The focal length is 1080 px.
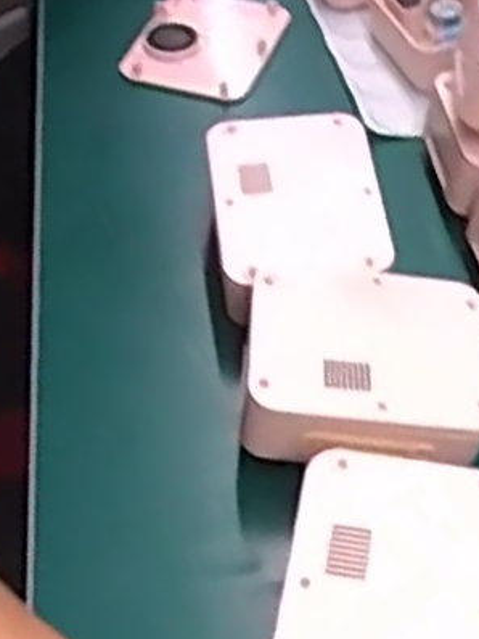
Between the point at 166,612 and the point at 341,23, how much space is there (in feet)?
1.612

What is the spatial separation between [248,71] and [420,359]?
0.339 m

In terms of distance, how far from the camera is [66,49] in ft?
2.794

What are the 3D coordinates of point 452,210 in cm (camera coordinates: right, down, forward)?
(13.5, -6.9, 67.2)

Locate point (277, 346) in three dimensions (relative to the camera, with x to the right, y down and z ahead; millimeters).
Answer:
(19, 14, 544)

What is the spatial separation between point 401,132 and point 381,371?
0.882 ft

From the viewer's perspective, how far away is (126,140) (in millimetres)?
791

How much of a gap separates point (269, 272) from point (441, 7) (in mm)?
322

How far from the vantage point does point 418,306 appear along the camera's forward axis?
0.576m

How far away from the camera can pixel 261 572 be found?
53.1 centimetres

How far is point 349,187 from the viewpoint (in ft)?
2.092

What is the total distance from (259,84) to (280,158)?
0.160 m

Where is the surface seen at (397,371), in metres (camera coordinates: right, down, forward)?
(0.081, 0.026, 0.544)

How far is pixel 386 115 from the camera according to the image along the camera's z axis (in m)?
0.760

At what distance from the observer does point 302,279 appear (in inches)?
22.92

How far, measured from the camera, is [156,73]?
800 mm

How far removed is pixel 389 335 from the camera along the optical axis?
560 mm

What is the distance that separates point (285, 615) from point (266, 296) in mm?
176
